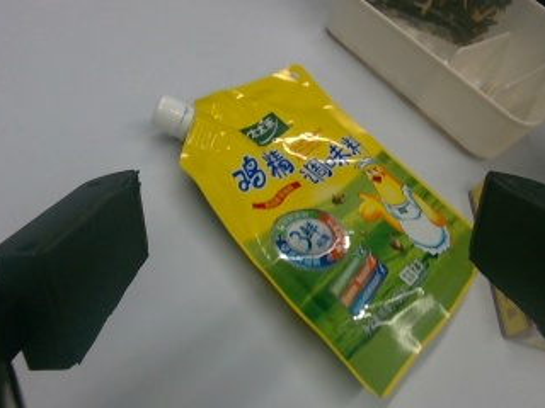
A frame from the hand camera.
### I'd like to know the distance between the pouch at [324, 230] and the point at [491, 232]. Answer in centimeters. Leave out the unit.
12.4

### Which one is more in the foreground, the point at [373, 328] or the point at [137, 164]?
point at [373, 328]

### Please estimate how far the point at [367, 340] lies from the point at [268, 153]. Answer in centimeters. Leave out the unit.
12.7

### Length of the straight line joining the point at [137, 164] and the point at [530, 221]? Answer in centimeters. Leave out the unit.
19.4

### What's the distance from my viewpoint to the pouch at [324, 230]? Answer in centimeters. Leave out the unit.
20.4

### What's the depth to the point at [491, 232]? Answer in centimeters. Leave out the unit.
8.2

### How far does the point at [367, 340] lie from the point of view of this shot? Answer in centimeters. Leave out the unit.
17.4

